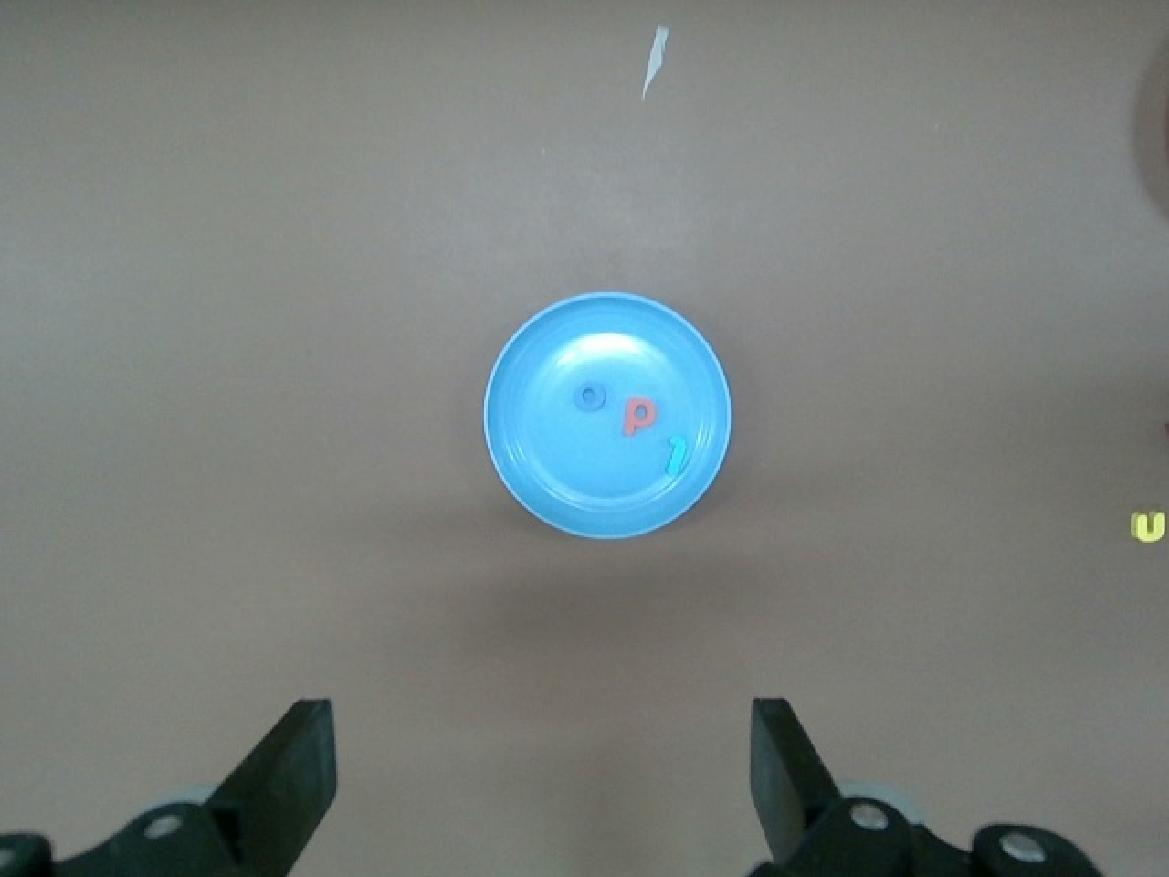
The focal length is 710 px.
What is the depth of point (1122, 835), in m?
0.641
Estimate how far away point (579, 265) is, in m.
0.572
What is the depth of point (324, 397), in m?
0.590
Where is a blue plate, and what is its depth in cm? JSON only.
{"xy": [607, 406], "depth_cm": 58.2}
